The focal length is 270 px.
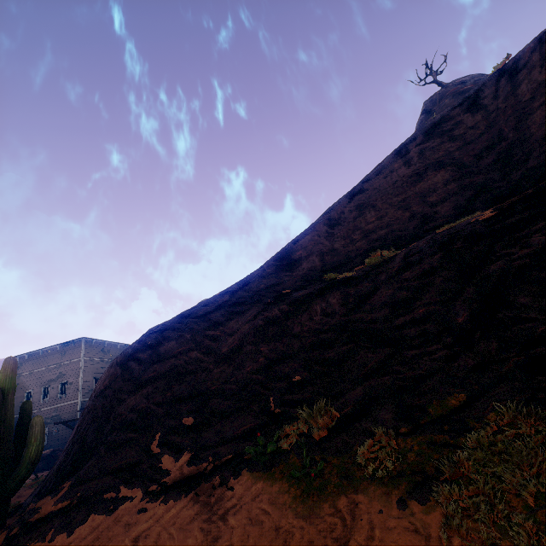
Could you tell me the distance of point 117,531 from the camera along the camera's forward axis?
438 centimetres

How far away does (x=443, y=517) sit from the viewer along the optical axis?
8.91 ft

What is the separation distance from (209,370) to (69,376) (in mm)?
27659

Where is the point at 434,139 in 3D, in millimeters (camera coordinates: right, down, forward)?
(7384, -6098, 12469)

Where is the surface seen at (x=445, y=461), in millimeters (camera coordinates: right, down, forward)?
(2049, 2231, 3238)

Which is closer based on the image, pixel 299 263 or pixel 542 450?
pixel 542 450

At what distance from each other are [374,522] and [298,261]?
1040 cm

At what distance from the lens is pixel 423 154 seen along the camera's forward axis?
1234 cm

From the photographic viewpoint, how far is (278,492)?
4.05 meters

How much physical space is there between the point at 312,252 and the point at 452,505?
10.7 m

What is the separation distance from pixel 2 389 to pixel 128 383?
323 centimetres

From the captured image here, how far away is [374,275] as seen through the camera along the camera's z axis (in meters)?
8.39

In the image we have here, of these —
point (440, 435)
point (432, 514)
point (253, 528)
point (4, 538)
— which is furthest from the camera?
point (4, 538)

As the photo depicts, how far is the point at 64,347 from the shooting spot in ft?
95.2

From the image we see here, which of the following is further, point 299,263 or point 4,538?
point 299,263

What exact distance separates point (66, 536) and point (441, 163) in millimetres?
15626

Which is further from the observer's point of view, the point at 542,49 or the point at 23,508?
the point at 542,49

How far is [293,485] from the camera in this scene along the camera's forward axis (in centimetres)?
405

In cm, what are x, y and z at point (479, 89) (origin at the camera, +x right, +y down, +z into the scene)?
(925, -822, 1221)

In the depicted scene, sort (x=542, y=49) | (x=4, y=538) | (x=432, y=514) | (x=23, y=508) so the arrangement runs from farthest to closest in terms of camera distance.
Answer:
1. (x=542, y=49)
2. (x=23, y=508)
3. (x=4, y=538)
4. (x=432, y=514)

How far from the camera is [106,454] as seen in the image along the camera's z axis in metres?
6.87

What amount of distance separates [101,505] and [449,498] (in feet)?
19.6

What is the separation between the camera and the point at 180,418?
23.6 feet
